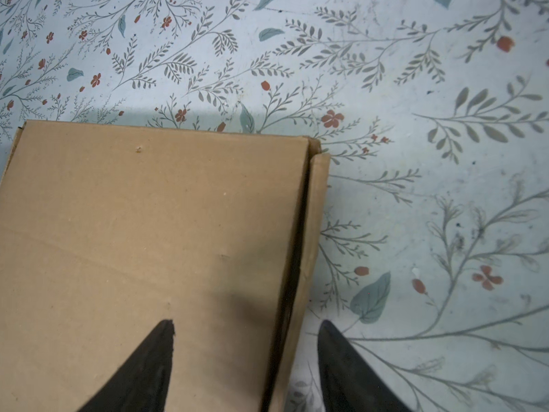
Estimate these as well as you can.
camera depth of the lid @ [141, 232]	138mm
the point at [119, 38] depth	251mm
distance from camera to the point at [210, 296]	122mm
the point at [328, 354] distance from lens	89mm
the point at [32, 268] observed depth	155mm
the lid @ [141, 232] → the point at [32, 268] length	106mm
